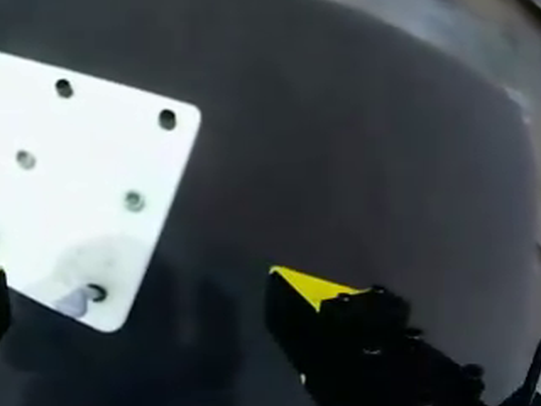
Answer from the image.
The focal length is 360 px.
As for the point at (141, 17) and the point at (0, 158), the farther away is the point at (141, 17).
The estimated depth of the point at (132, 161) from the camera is 21.4cm.
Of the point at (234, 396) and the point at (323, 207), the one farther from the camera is the point at (323, 207).
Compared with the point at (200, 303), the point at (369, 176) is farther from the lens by 5.6cm.
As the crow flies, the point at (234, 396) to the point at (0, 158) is 21.9cm.
